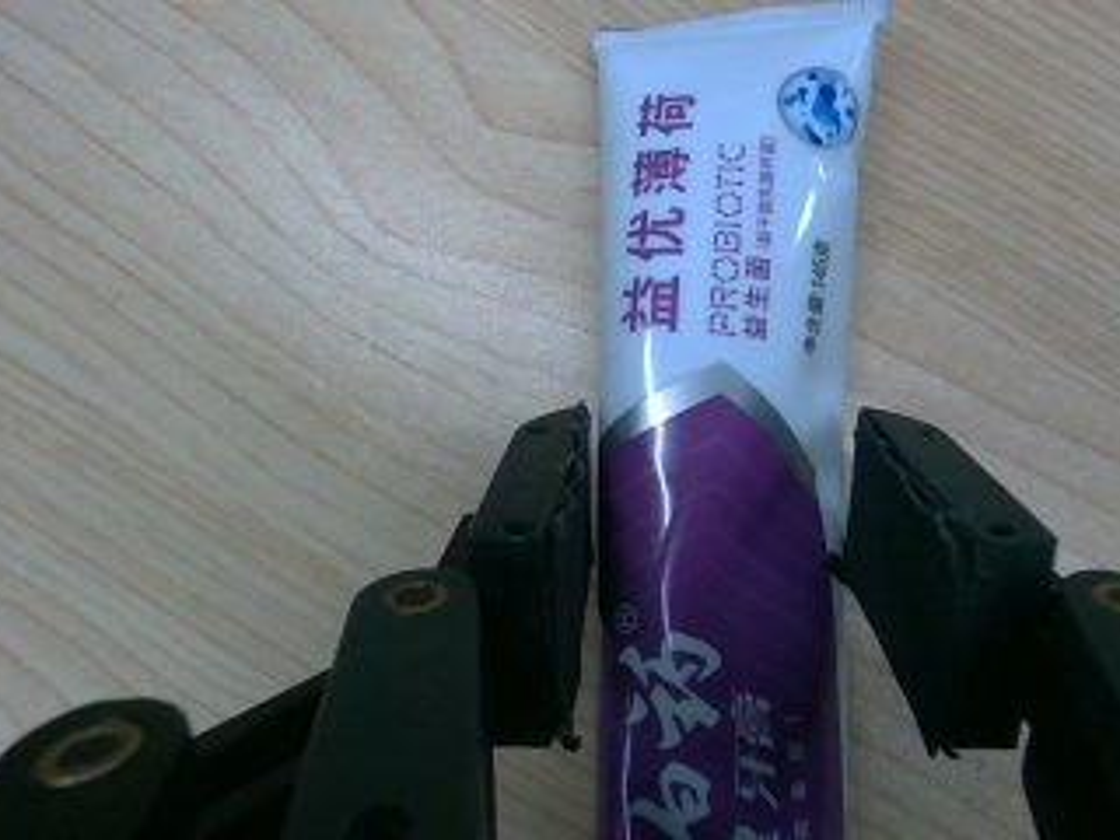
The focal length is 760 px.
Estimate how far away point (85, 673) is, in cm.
11.1
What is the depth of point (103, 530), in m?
0.114
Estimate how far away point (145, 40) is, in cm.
12.7
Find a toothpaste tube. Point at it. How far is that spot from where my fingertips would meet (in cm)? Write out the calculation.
Where the fingertips would meet: pixel (716, 464), depth ≈ 11.2 cm
Toothpaste tube: pixel (736, 89), depth ≈ 10.9 cm
Forward = object depth - fingertip depth = 10.9 - 11.2 = -0.3 cm
Right of the fingertips ≈ 0.3 cm
Down from the fingertips ≈ -5.4 cm
Distance = √(forward² + right² + down²) = √((-0.3)² + 0.3² + (-5.4)²) = 5.4 cm
